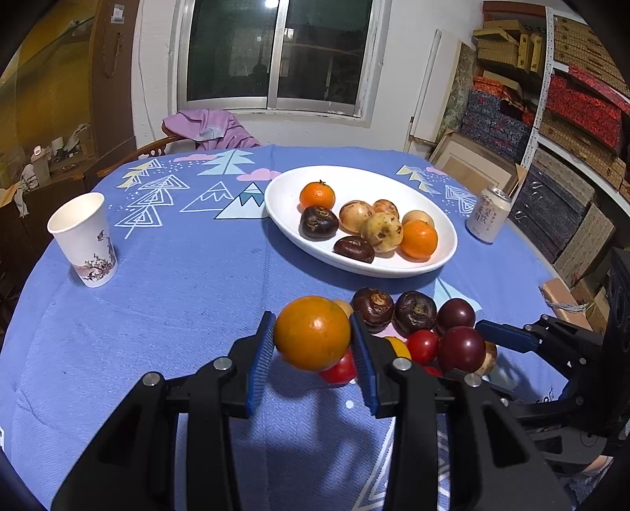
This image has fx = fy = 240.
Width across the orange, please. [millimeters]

36 mm

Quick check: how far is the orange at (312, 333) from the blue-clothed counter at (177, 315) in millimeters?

145 mm

